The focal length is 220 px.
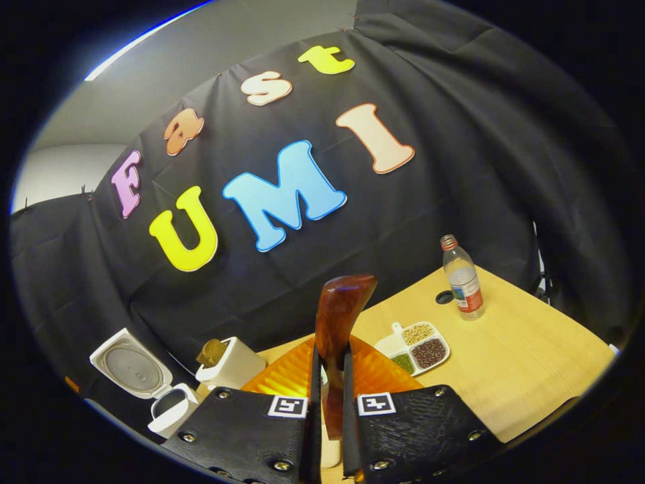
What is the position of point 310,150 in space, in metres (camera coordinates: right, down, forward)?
(-0.044, -0.349, 0.667)

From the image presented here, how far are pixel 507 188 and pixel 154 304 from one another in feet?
5.04

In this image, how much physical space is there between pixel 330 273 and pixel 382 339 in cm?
32.0

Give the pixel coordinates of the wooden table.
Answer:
(523,362)

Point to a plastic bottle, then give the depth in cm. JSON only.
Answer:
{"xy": [462, 276], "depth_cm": 33.2}

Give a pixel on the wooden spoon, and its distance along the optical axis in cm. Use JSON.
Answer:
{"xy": [337, 323], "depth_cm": 9.7}

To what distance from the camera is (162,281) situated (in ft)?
2.51

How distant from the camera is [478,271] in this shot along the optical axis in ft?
1.58

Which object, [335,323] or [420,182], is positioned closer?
[335,323]

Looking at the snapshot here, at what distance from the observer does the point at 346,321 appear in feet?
0.32

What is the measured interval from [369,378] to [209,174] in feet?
2.80

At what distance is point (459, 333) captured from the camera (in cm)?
34.6

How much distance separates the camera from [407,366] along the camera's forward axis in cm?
33.6

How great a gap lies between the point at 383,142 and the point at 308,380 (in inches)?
29.27

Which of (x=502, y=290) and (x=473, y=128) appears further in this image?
(x=473, y=128)

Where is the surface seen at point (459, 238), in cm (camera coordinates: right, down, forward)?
(49.2, -1.5, 66.4)

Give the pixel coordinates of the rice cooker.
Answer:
(156, 389)

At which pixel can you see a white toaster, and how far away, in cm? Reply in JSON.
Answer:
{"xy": [230, 362], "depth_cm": 48.4}

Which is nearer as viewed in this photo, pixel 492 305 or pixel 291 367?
pixel 291 367

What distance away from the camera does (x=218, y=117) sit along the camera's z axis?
67.0 centimetres

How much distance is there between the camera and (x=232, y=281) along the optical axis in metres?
0.76

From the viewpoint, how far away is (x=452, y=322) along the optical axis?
38.9cm
